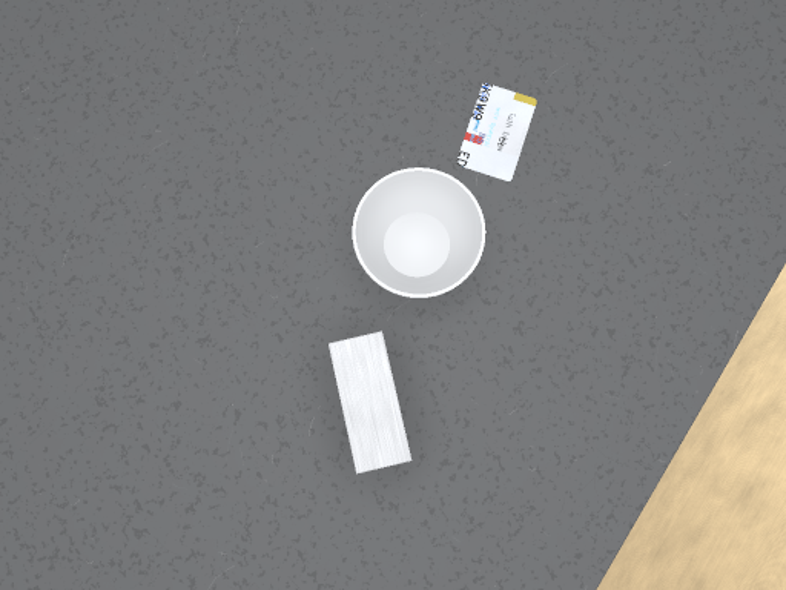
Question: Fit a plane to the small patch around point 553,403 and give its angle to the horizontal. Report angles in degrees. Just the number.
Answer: 0

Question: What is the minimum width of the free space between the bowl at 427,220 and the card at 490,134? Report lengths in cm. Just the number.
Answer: 4.6

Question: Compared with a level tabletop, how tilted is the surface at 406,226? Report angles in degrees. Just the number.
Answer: 0

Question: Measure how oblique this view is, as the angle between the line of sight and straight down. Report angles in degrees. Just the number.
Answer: 8

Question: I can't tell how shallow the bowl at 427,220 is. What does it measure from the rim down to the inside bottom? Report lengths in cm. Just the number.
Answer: 4.7

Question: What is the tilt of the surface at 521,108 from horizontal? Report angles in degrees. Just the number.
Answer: 0

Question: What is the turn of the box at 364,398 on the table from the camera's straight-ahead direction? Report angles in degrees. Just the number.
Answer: 12

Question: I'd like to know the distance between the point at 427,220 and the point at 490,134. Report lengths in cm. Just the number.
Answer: 10.4

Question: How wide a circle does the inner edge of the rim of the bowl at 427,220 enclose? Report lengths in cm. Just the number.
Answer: 10.5

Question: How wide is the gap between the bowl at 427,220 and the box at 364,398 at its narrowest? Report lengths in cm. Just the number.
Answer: 3.4

